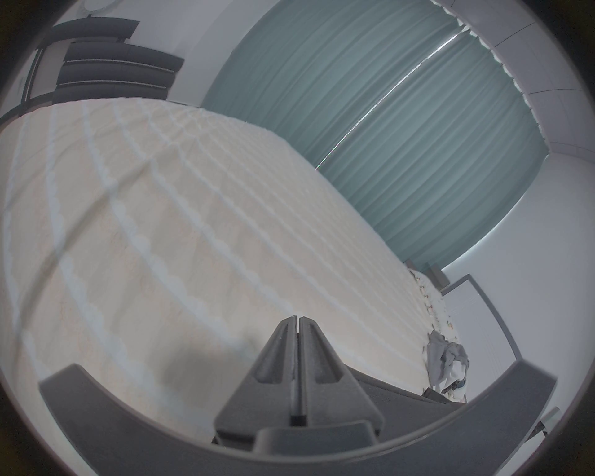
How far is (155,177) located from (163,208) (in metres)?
0.062

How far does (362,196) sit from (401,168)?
1.470ft

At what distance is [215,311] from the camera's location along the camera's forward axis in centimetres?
14.1

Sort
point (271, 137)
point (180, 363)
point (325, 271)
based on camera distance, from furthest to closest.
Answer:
1. point (271, 137)
2. point (325, 271)
3. point (180, 363)

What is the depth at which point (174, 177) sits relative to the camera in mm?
201

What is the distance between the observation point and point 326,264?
0.338 metres

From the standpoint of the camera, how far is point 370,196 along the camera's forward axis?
1.375m

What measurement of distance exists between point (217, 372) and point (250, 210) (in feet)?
0.802

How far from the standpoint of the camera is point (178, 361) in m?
0.091

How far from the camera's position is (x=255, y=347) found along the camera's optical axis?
0.470 feet

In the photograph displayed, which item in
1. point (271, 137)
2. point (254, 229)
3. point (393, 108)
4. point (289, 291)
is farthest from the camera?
point (393, 108)

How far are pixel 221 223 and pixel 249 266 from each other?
75 millimetres

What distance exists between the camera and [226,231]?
0.215 meters

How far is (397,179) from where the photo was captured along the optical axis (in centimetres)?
125.6

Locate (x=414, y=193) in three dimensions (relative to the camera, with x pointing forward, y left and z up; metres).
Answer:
(1.252, -1.084, 0.411)

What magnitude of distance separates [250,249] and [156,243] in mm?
121

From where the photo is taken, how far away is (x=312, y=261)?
31.2cm

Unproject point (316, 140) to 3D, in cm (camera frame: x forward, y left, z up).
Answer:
(132.9, -17.4, 89.2)

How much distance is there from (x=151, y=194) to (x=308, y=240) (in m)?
0.296

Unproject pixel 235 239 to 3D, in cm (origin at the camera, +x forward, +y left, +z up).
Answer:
(21.8, 8.6, -0.2)

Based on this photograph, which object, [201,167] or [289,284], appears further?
[201,167]

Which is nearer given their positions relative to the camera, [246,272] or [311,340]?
[311,340]
